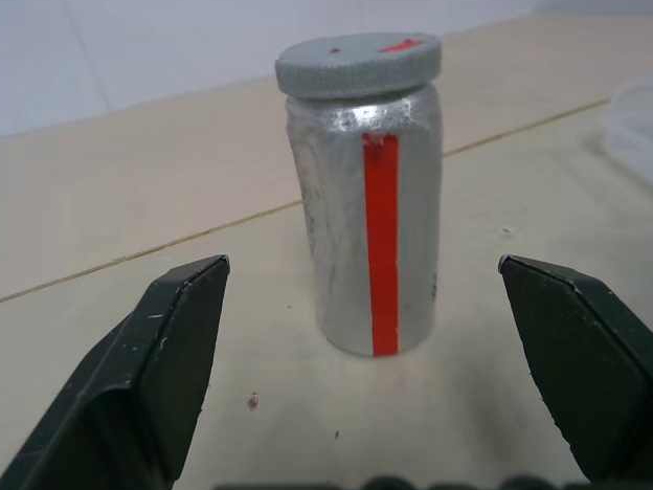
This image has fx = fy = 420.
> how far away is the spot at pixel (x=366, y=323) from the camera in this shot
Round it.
It's about 15 cm away.
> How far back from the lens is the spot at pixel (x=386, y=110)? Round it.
Looks like 11 cm.
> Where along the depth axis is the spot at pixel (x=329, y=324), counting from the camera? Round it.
Depth: 16 cm.
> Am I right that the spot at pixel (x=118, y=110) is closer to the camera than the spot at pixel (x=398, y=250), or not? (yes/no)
no
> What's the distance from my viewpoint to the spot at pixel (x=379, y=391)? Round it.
Somewhere near 15 cm.
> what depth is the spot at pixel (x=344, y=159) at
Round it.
I'd estimate 12 cm.
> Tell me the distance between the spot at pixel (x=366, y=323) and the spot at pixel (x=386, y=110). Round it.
Best guess: 8 cm.
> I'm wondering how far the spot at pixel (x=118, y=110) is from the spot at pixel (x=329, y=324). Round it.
Just about 50 cm.
